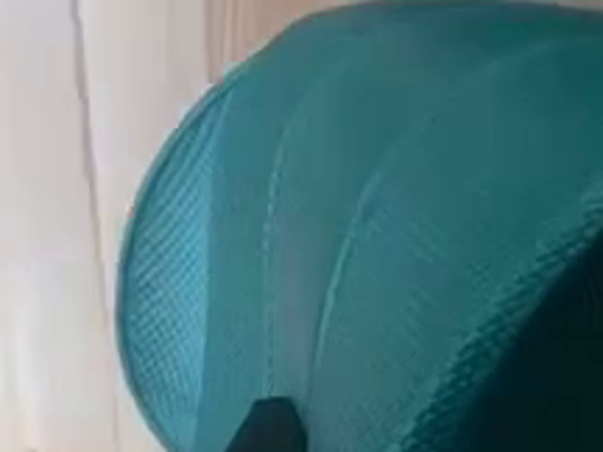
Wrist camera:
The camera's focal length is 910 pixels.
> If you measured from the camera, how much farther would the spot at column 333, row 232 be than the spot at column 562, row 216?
2.9 centimetres
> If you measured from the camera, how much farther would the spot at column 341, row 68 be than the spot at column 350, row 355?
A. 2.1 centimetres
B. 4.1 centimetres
B.
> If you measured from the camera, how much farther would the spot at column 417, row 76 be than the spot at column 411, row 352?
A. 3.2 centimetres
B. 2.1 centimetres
A.
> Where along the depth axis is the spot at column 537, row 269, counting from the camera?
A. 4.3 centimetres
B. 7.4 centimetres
B.
